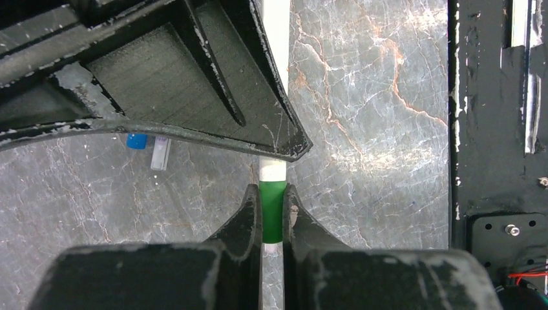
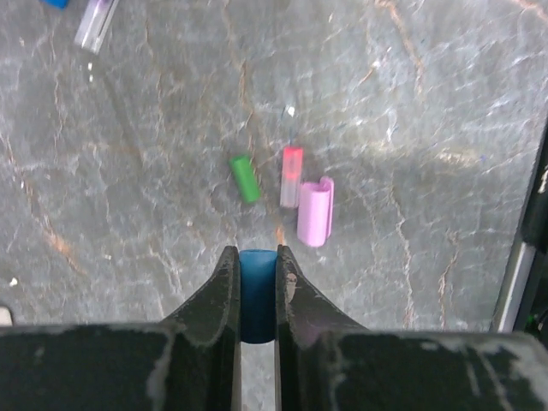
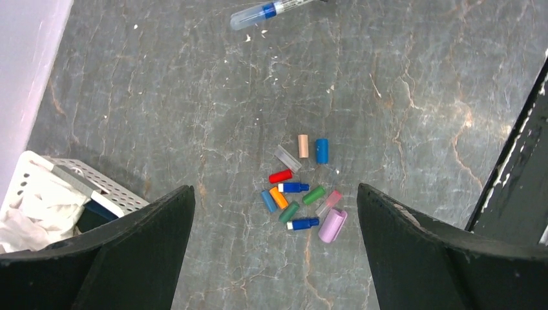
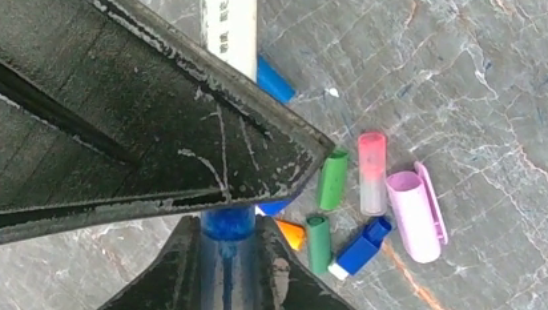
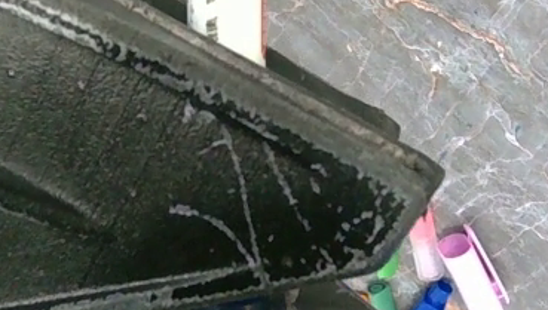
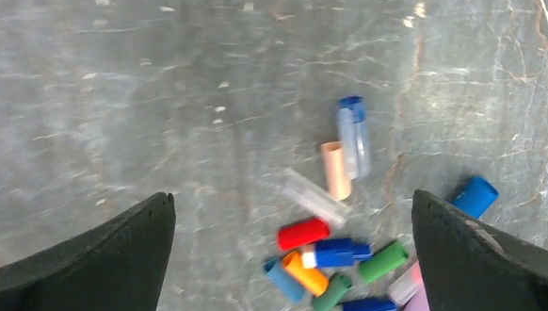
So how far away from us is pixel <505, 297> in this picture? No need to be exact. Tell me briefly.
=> The camera is 80mm from pixel <505, 297>.
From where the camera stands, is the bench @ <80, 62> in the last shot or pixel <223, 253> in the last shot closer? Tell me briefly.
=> Should be the bench @ <80, 62> in the last shot.
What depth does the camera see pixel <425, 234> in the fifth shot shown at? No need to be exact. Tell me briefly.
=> Estimated at 310mm.
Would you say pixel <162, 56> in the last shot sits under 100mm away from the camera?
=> No.
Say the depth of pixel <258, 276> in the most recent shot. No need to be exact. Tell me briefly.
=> Close to 265mm.
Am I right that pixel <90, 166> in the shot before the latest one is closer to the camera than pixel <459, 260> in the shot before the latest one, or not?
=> Yes.
